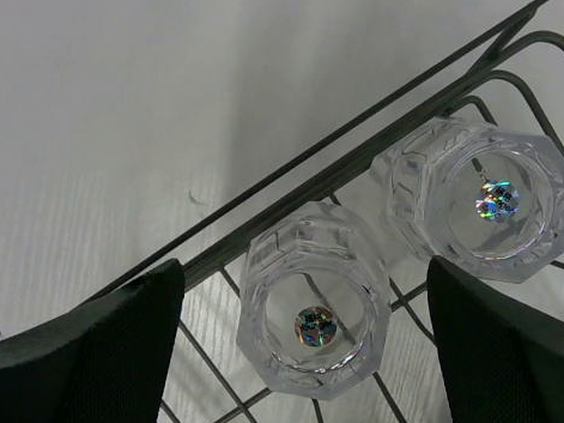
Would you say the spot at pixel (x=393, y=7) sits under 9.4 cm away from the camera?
No
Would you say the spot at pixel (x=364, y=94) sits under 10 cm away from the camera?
No
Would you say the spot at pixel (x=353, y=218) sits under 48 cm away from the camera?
Yes
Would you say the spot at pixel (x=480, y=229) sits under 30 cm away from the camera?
Yes
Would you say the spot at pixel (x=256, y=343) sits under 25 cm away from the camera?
Yes
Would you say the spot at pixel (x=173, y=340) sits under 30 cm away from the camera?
Yes
